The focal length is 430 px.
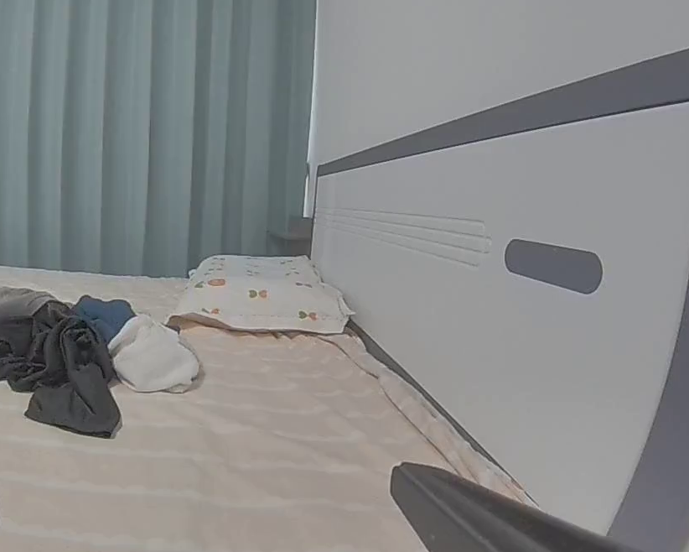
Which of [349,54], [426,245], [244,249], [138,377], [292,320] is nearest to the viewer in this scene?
[138,377]

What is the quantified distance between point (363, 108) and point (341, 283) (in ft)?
1.597

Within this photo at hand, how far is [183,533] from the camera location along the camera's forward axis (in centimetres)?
35.3

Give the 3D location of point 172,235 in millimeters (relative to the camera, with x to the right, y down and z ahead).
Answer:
(-749, -180, 1814)

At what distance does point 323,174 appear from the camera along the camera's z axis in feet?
5.069

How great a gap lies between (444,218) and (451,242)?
4.7 cm

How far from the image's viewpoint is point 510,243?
1.839 feet

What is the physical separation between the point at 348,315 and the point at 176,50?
143.7 centimetres

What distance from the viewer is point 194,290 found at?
102.2cm

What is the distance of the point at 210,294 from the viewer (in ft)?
3.301

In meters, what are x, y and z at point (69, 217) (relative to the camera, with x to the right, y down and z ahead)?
(-1.203, -0.263, 1.653)

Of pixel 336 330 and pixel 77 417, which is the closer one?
pixel 77 417

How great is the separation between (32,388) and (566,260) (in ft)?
2.358

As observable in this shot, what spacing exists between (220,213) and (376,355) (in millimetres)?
1218

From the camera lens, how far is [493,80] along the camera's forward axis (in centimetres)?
60.7

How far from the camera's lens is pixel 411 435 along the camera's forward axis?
0.638 meters

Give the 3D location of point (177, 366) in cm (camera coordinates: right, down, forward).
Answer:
(-26.0, 14.8, 65.5)

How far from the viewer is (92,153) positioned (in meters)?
1.641

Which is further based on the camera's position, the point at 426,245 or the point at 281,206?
the point at 281,206

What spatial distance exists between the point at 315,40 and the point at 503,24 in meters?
1.488

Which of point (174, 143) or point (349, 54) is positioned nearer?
point (349, 54)

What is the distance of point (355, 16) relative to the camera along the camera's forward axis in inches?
49.66

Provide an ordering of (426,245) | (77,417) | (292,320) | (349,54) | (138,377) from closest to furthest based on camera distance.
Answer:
(77,417) < (138,377) < (426,245) < (292,320) < (349,54)
